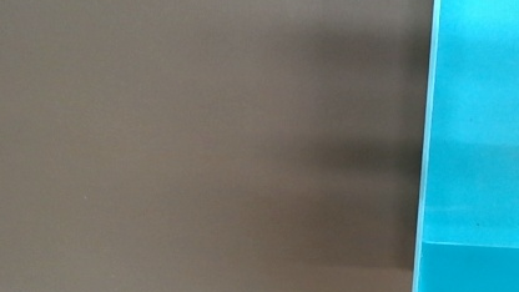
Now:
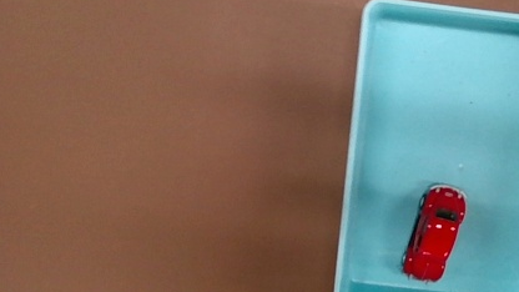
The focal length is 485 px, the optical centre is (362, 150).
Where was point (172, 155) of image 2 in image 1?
[219, 122]
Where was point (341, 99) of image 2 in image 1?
[404, 41]
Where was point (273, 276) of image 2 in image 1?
[341, 244]
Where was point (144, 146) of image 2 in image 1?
[187, 115]
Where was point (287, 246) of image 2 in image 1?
[354, 211]
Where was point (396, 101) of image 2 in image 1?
[468, 39]
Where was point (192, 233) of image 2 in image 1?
[250, 205]
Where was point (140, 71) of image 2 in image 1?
[173, 31]
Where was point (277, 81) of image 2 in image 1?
[329, 28]
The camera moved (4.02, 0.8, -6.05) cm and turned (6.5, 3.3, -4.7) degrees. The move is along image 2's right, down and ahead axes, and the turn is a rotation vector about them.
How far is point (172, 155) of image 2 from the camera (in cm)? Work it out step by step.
Match in image 1: (219, 122)
Lens distortion: small
Without the rotation = (219, 122) rotated by (-6.5, -3.3, 4.7) degrees = (189, 164)
Shift in x = 189 − 172 = 17 px
Pixels from centre = 189 − 362 = -173 px
Depth = (focal length × move right − pixels from centre × move ahead) ÷ shift = (485 × 4.02 − (-173) × (-6.05)) ÷ 17 = (1949.7 − 1046.65) ÷ 17 = 903.05 ÷ 17 = 53.1 cm
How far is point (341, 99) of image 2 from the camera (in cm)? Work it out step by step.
Match in image 1: (404, 41)
Lens distortion: small
Without the rotation = (404, 41) rotated by (-6.5, -3.3, 4.7) degrees = (382, 100)
Shift in x = 382 − 341 = 41 px
Pixels from centre = 382 − 362 = 20 px
Depth = (focal length × move right − pixels from centre × move ahead) ÷ shift = (485 × 4.02 − 20 × (-6.05)) ÷ 41 = (1949.7 − (-121)) ÷ 41 = 2070.7 ÷ 41 = 50.5 cm
